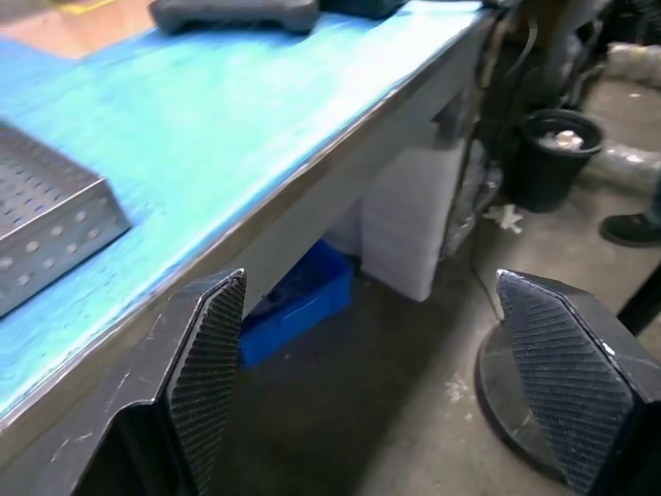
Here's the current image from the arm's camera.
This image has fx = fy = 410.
(1) what is distance of the point at (257, 361) to the camera
Report lengths in centimeters.
Solution: About 101.0 centimeters
(2) How much distance separates the camera from the point at (388, 440) (centimeters)?
Solution: About 86.5 centimeters
(3) Depth of the point at (183, 279) from the viewer (centimeters)?
Solution: About 25.6 centimeters
(4) What's the length of the vector from the point at (183, 279) to the point at (185, 73) (centimeters)?
Solution: About 29.6 centimeters
(5) For this image, determine the depth of the point at (185, 73). Report lengths in centimeters.
Solution: About 44.9 centimeters
